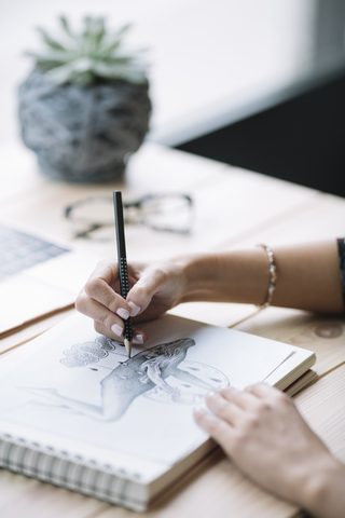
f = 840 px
Quick one: the textured planter nearer the lens than the black pencil? Return a boolean.
Answer:
false
what depth is the silver bracelet at
Answer:
83.6 cm
What distance is the eyeglass frame from the camera at?
Answer:
100.7 cm
Is the eyeglasses out past 50 cm from the camera? Return a boolean.
Answer:
true
Tell me if pixel (7, 150) is farther away than pixel (21, 427). Return a boolean.
Answer:
true
